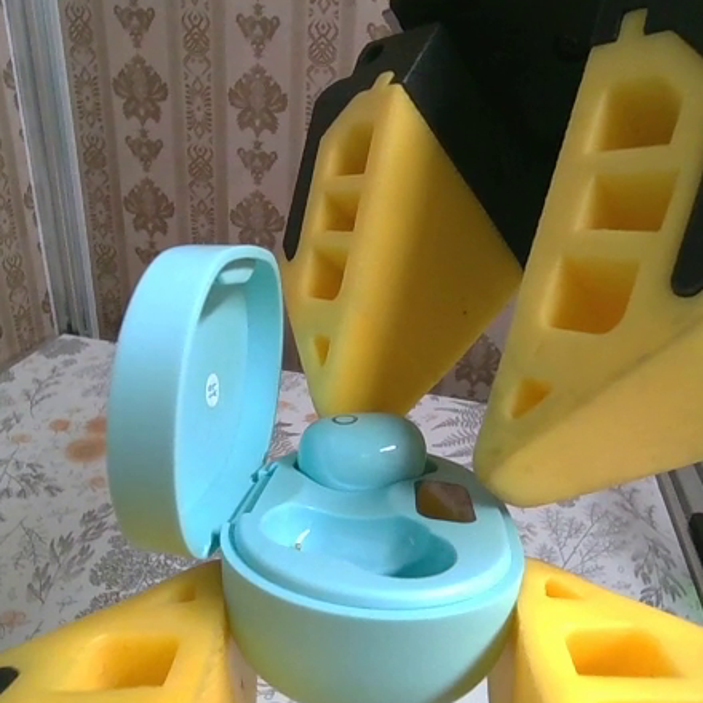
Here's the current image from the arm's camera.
Prompt: Suppose the robot is aiming for the small glossy teal earbud at pixel 349,452 but is positioned above the lid by mistake. To fix this, should it move left or right?
1. right
2. left
Response: 1

Prompt: Suppose the robot is aiming for the small glossy teal earbud at pixel 349,452 but is positioned above the lid by mistake. To fix this, should it move left or right?
1. right
2. left
Response: 1

Prompt: Would a student be correct in claiming the camera is closer to the small glossy teal earbud at pixel 349,452 than to the lid?
1. no
2. yes
Response: 1

